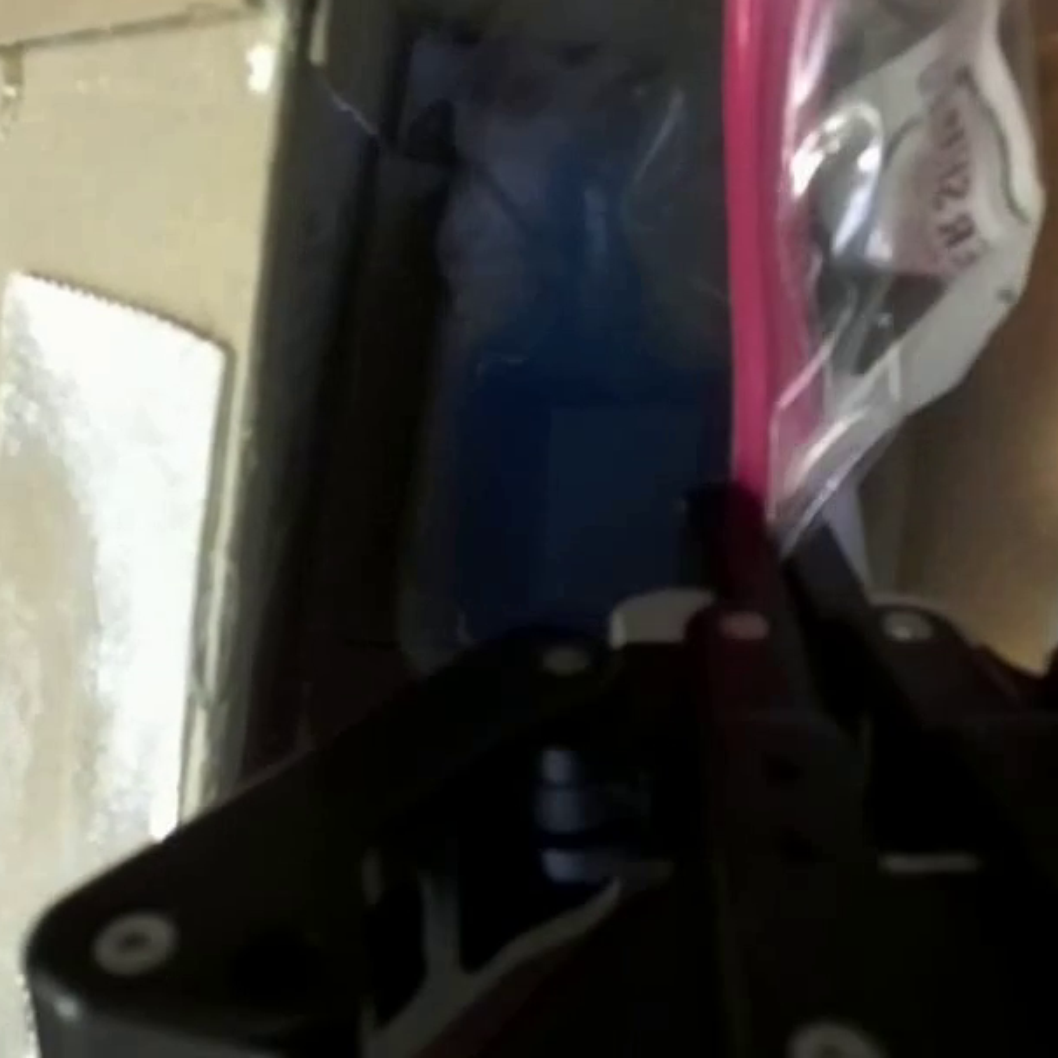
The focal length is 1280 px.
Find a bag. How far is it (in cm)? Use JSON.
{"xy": [905, 185], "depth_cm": 14.5}
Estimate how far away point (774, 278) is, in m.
0.148
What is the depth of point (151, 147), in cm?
15.7
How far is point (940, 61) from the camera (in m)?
0.142
